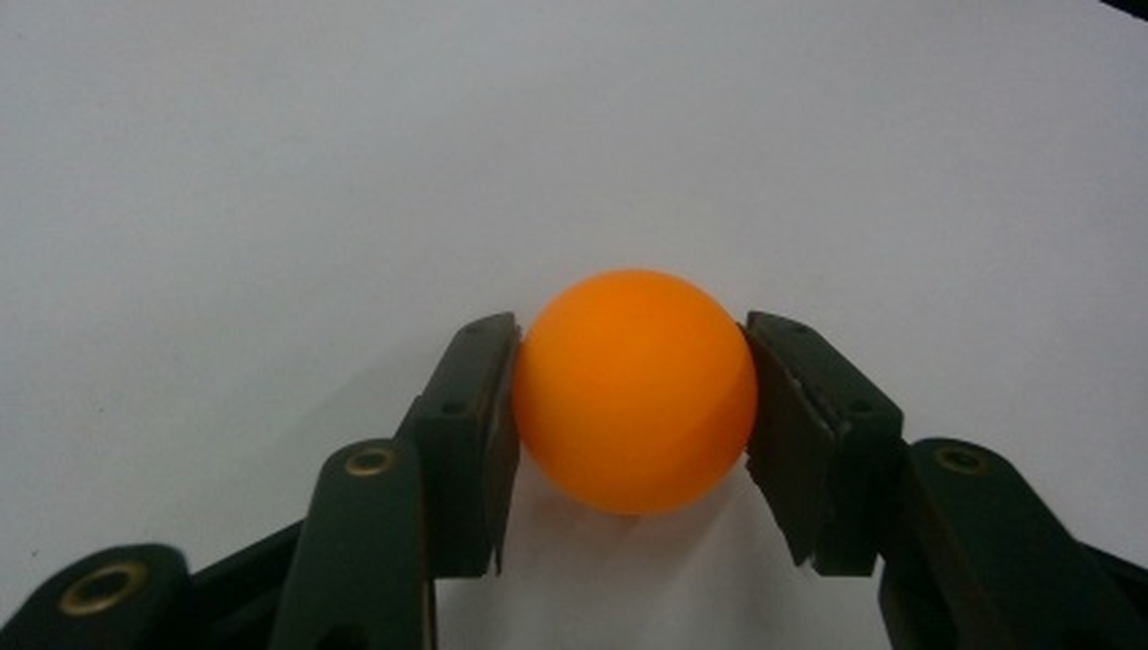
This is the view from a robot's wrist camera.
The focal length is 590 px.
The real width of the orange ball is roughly 33 mm.
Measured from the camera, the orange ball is 70 mm away.
